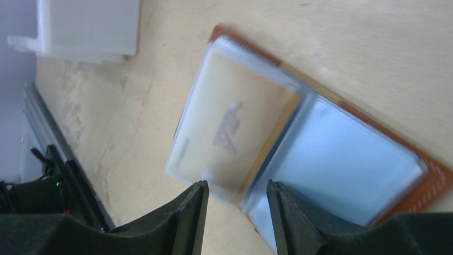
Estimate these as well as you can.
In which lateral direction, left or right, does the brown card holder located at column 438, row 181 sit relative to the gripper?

My answer: right.

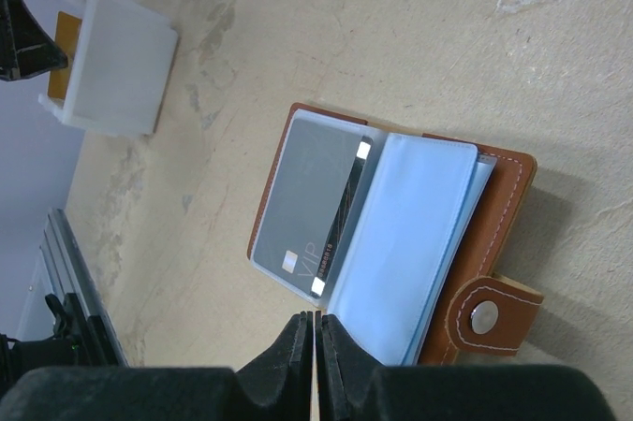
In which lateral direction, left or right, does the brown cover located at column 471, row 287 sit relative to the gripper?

My answer: right.

